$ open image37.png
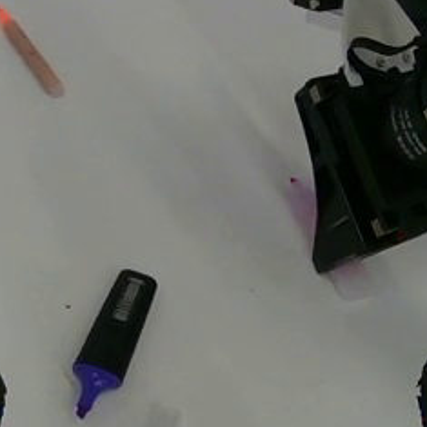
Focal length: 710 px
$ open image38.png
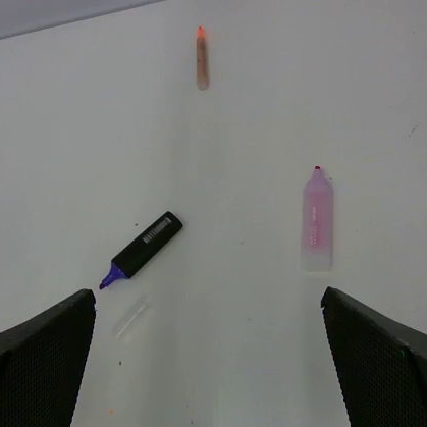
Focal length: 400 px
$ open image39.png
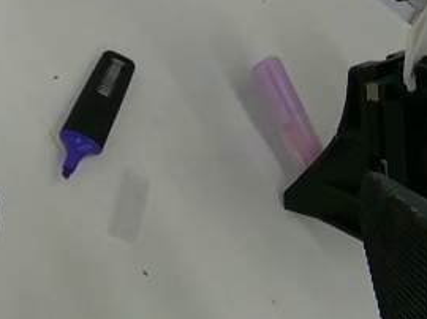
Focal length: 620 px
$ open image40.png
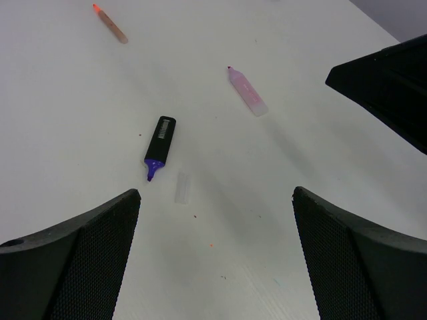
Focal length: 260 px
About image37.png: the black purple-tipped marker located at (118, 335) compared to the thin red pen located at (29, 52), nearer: the black purple-tipped marker
